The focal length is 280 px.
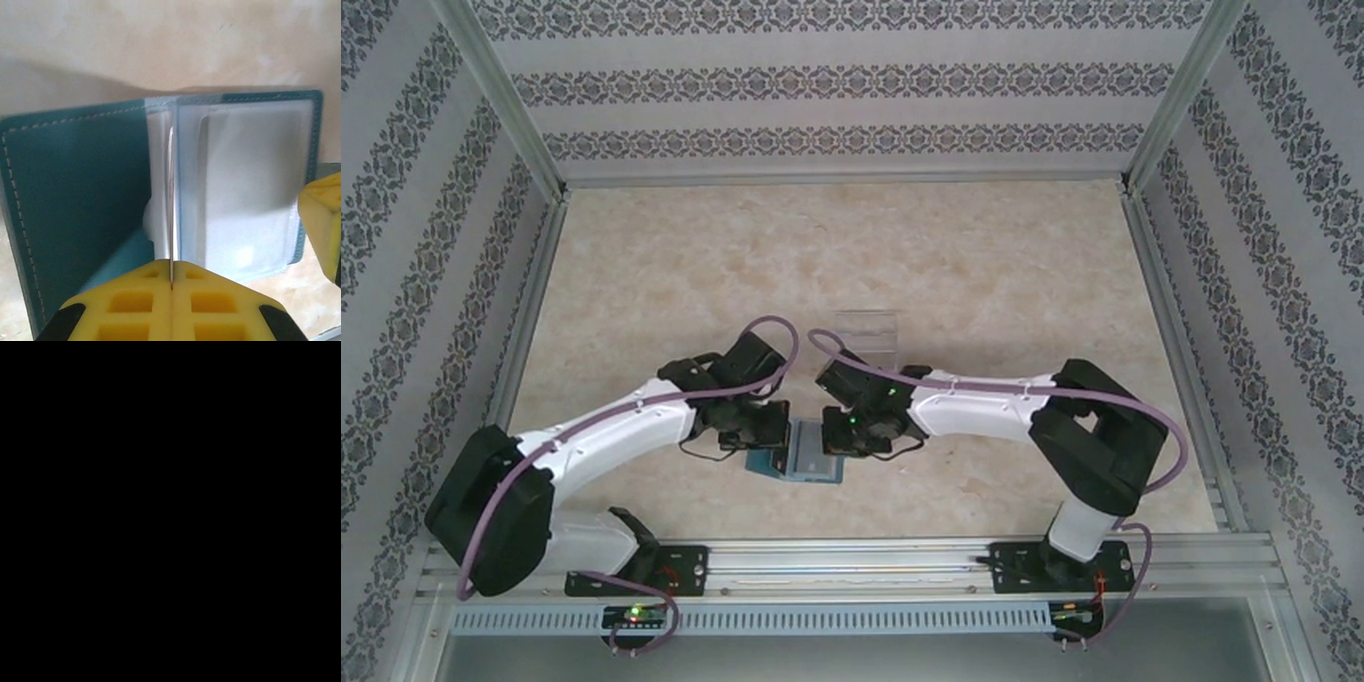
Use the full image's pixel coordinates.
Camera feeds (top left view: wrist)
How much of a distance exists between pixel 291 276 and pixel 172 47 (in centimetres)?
15.9

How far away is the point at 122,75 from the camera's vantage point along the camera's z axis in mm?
115

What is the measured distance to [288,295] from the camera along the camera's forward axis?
0.188 metres

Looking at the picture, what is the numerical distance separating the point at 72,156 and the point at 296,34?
118mm

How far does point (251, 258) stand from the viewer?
14.8 centimetres

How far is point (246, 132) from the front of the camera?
0.414 ft

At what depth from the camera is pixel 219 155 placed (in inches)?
4.93

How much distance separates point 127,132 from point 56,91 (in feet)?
0.106

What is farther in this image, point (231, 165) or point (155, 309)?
point (231, 165)

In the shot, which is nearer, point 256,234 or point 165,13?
point 165,13

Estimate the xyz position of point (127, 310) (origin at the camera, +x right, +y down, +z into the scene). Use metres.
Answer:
(-0.011, 0.036, 0.072)

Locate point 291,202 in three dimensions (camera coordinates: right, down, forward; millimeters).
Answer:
(64, 17, 147)

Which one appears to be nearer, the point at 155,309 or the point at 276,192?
the point at 155,309

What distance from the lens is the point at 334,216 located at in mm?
105

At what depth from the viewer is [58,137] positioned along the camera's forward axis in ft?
0.316

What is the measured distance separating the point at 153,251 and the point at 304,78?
0.115 m

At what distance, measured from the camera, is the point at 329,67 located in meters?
0.145
